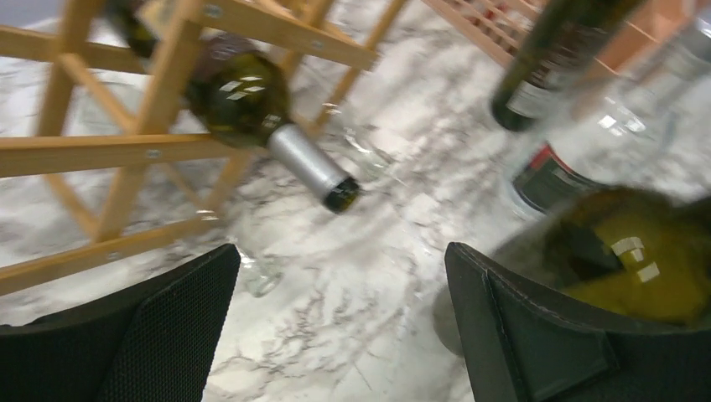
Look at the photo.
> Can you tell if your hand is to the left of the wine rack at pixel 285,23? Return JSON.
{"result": false}
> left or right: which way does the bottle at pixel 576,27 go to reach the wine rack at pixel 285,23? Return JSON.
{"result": "left"}
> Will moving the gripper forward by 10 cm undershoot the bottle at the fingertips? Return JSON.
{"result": true}
